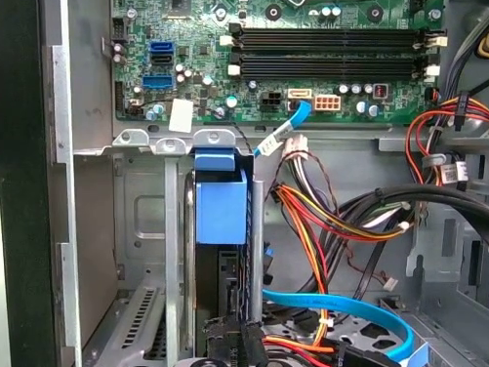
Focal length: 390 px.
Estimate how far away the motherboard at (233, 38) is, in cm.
27.9
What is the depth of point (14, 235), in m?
0.149
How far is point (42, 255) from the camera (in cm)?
15.0
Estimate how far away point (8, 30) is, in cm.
14.0
